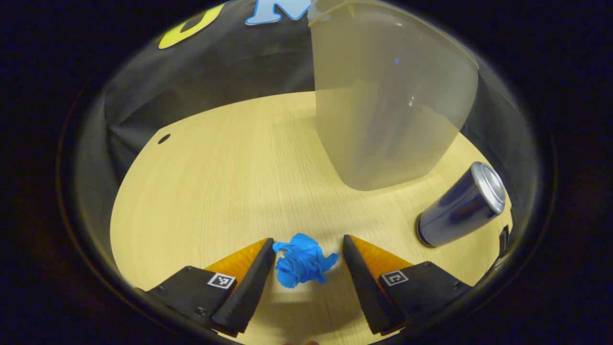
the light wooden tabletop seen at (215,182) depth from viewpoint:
0.215 m
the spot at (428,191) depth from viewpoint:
0.196 m
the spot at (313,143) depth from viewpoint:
0.265 m
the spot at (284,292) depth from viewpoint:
0.118 m
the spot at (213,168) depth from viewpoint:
0.234 m
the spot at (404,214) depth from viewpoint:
0.175 m
